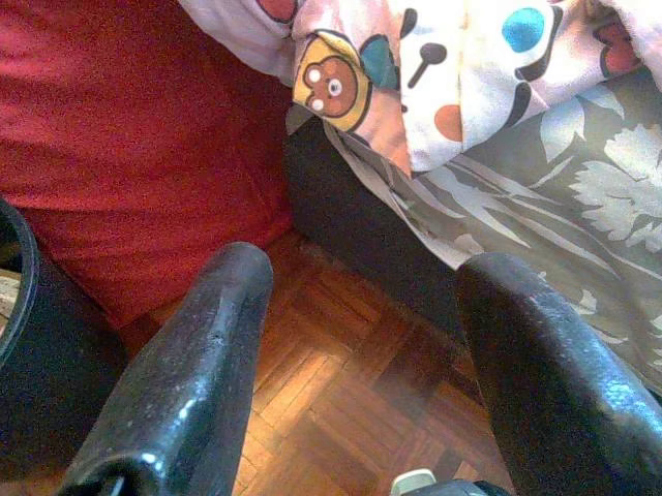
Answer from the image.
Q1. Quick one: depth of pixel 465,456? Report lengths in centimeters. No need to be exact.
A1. ~53 cm.

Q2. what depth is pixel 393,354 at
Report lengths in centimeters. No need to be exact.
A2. ~60 cm.

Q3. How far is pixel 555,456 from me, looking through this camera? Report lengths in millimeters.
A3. ~62 mm.

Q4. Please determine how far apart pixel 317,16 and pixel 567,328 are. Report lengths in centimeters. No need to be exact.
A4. ~34 cm.

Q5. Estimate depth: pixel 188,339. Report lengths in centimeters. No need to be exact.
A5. ~6 cm.

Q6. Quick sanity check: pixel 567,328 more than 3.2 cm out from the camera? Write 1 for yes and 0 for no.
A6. 1

